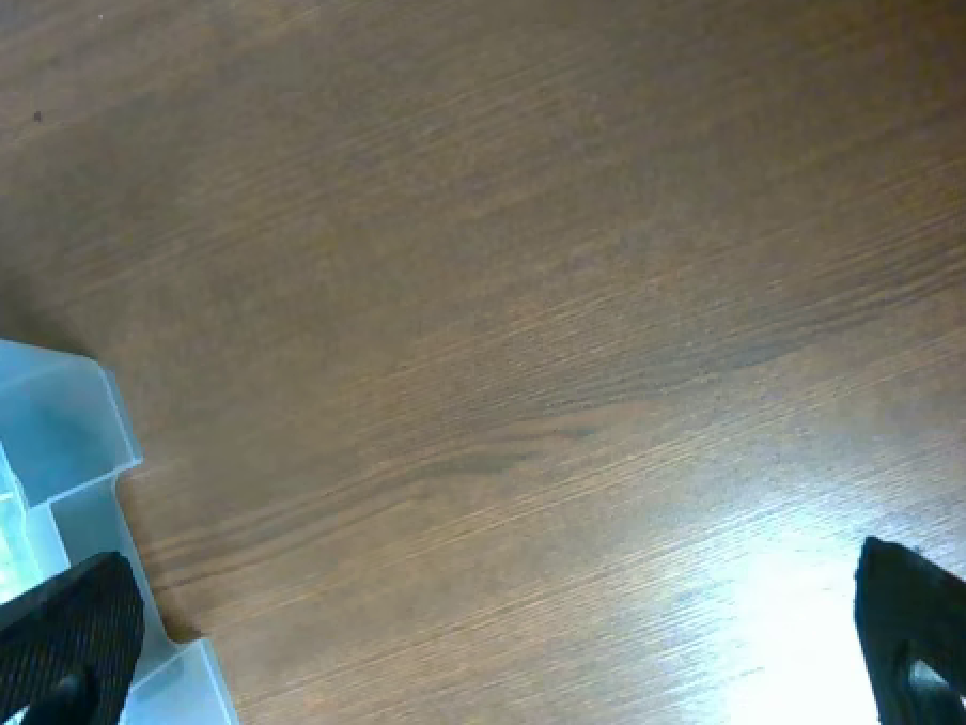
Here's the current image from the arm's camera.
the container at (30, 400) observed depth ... 297 millimetres.
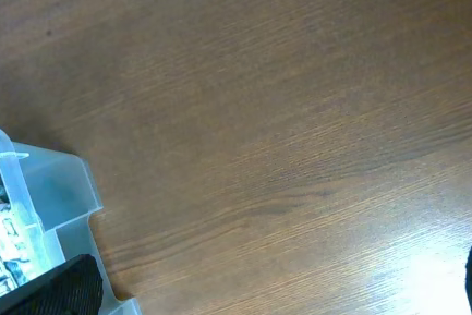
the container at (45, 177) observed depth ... 297 millimetres.
